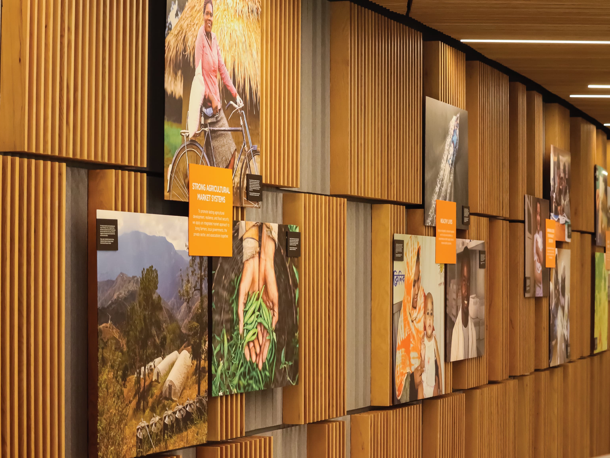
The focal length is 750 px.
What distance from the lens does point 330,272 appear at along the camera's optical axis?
455cm

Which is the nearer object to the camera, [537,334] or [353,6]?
[353,6]

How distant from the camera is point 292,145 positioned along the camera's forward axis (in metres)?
4.28

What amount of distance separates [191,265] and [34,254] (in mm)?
862

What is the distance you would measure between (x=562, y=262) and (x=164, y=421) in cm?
580

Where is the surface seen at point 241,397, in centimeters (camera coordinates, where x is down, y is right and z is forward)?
(88, -33, 390)

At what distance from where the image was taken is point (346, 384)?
15.6 feet

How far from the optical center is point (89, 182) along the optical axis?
10.5ft

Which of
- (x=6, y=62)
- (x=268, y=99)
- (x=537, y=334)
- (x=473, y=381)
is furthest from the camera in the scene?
(x=537, y=334)

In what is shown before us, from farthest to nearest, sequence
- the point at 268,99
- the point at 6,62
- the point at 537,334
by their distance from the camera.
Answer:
the point at 537,334, the point at 268,99, the point at 6,62

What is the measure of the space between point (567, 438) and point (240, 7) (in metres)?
6.28

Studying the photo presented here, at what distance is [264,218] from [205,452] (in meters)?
1.27

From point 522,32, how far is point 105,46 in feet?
12.5

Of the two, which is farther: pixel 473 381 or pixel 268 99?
pixel 473 381

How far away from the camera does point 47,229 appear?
2921 mm

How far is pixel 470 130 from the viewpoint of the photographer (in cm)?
645

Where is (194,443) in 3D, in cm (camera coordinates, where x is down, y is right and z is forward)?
(102, -53, 355)

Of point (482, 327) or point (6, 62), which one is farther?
point (482, 327)

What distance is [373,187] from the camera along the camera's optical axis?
4.97 meters

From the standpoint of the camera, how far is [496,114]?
266 inches

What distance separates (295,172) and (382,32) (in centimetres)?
142

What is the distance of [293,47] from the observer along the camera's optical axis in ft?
14.2

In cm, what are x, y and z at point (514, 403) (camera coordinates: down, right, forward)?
(162, 195, 698)
